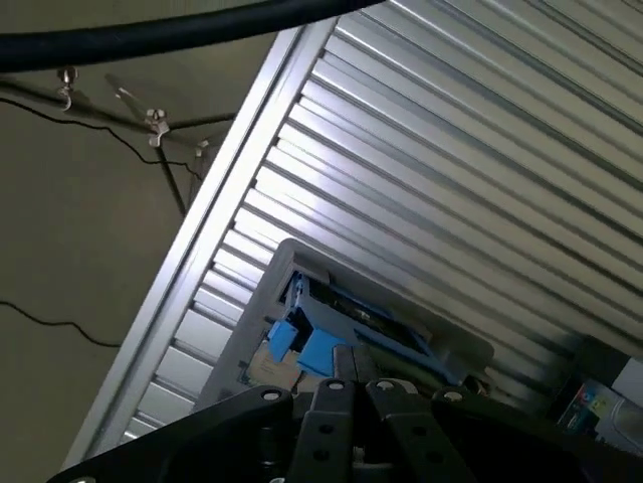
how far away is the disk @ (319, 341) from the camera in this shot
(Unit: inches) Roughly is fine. Roughly 7 inches
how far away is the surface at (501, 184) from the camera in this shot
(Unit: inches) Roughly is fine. Roughly 13 inches
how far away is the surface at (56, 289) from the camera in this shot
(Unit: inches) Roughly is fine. Roughly 47 inches
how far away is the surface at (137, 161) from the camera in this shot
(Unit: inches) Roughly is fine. Roughly 45 inches
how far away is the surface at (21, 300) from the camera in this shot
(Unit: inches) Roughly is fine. Roughly 48 inches
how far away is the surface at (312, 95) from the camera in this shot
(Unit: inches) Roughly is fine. Roughly 13 inches
